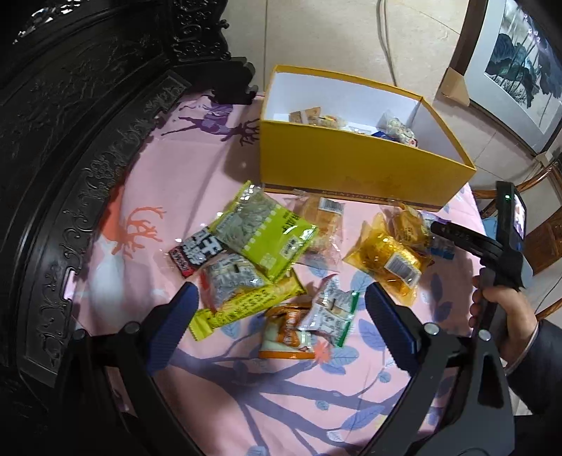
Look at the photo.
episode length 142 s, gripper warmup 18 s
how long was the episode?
142 s

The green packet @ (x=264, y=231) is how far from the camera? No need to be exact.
24 cm

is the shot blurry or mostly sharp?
mostly sharp

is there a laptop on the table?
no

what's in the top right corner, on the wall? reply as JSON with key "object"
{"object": "framed picture"}

